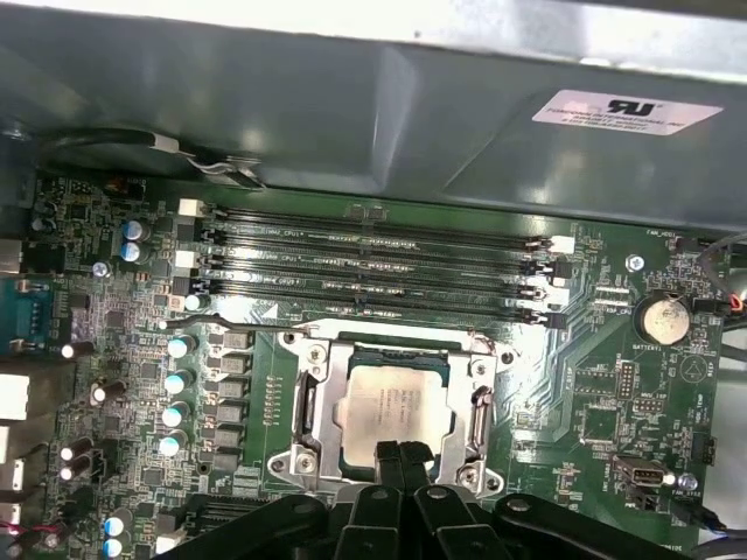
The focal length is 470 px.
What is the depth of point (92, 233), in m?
0.196
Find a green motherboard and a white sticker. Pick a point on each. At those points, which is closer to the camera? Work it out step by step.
Green motherboard: pixel (598, 315), depth ≈ 20.2 cm
White sticker: pixel (572, 107), depth ≈ 8.9 cm
Comparison: 8.9 < 20.2
Closer: white sticker
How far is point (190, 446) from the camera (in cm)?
19.9
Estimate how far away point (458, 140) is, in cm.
11.7
